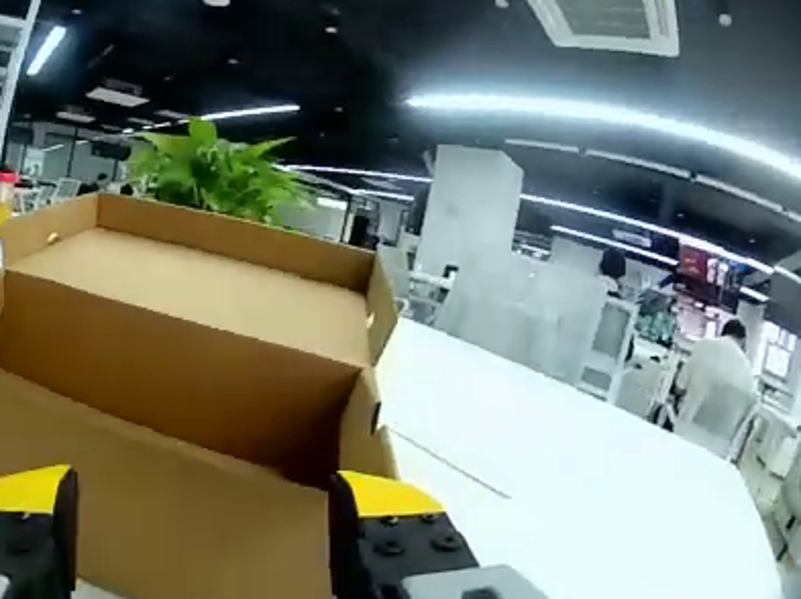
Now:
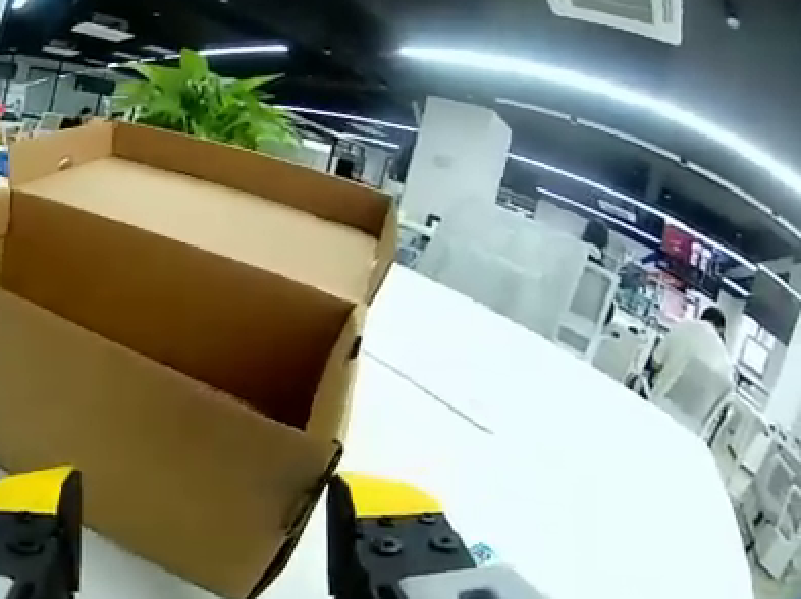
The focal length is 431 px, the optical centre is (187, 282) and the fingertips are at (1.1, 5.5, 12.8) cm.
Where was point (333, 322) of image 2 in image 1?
[341, 389]
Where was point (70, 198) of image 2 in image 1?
[59, 275]
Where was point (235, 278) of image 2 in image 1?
[231, 348]
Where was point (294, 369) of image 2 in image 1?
[307, 438]
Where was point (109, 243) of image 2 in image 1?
[99, 319]
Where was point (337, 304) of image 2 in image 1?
[342, 369]
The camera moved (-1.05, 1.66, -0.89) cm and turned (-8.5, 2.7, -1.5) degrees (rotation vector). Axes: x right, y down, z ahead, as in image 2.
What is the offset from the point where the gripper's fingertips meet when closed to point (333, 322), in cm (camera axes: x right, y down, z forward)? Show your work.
Match in image 1: (341, 389)
Lens distortion: too large to triangulate
Depth by eye ≈ 25.0 cm
Right of the camera ≈ 8.9 cm
Down from the camera ≈ 2.4 cm
From the fingertips = (right, down, depth) − fingertips = (8.9, 2.4, 25.0) − (1.1, 5.5, 12.8) = (7.8, -3.1, 12.2) cm
If I closed now, would that point be between the fingertips? no
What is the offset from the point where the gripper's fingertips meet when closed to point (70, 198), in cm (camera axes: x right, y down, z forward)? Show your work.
Match in image 1: (59, 275)
Lens distortion: too large to triangulate
Depth by eye ≈ 33.5 cm
Right of the camera ≈ -9.5 cm
Down from the camera ≈ -6.8 cm
From the fingertips = (right, down, depth) − fingertips = (-9.5, -6.8, 33.5) − (1.1, 5.5, 12.8) = (-10.6, -12.3, 20.7) cm
If I closed now, would that point be between the fingertips? no
